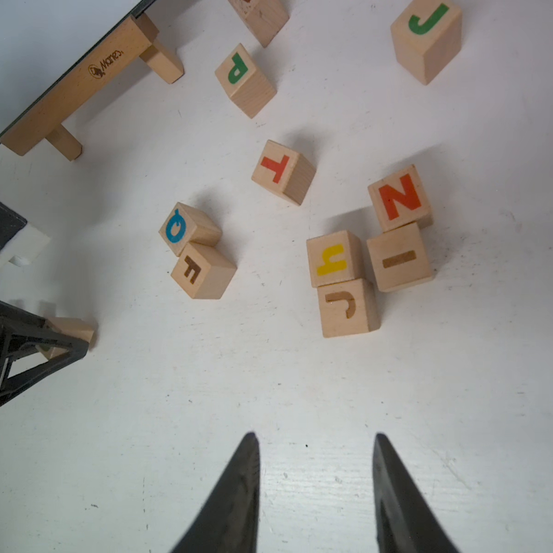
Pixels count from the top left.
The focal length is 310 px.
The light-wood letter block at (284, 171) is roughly 0.04 m across.
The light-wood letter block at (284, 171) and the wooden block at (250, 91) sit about 0.08 m from each other.
